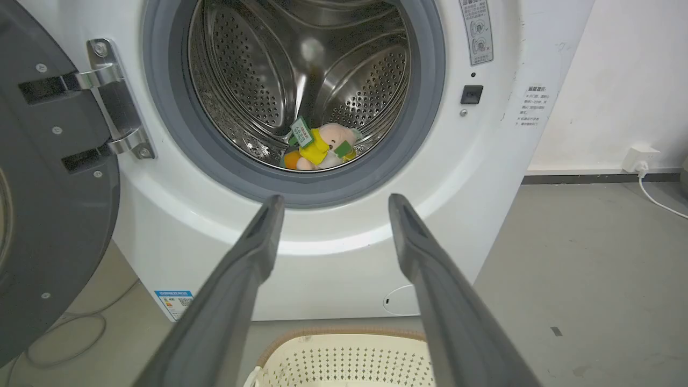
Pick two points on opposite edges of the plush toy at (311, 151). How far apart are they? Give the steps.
Real size ≈ 15.1 cm
Edge pixels: (283, 162), (359, 134)
Size in the image = sqrt((359 - 283)^2 + (162 - 134)^2) = 81 px
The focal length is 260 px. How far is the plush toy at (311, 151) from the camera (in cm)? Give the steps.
Depth = focal length * real size / size in the image = 260 * 15.1 / 81 = 48.5 cm
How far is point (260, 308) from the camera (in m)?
0.509
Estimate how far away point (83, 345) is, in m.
0.518
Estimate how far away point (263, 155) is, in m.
0.474
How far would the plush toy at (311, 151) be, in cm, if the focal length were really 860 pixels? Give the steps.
Depth = focal length * real size / size in the image = 860 * 15.1 / 81 = 160.3 cm
